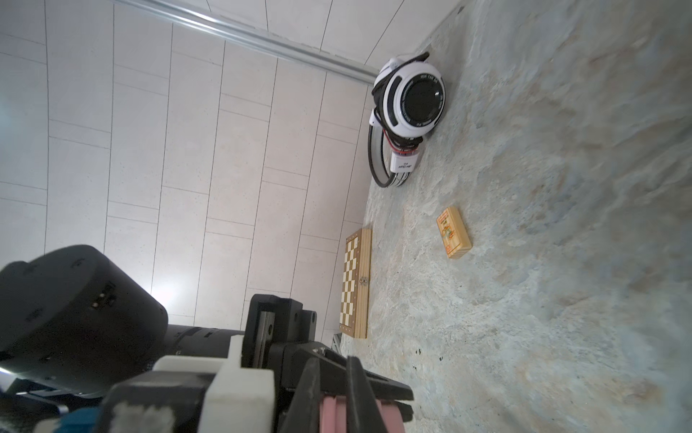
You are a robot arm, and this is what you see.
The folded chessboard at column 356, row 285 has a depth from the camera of 57.5 centimeters.
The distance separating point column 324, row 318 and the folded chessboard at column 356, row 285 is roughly 26.1 centimeters.
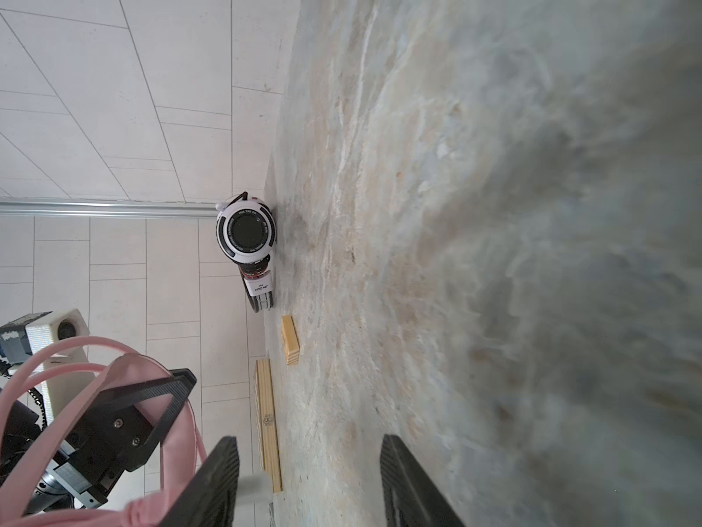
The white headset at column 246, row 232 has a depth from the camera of 46.5 centimeters.
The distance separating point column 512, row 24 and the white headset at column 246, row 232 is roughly 42.8 centimeters.
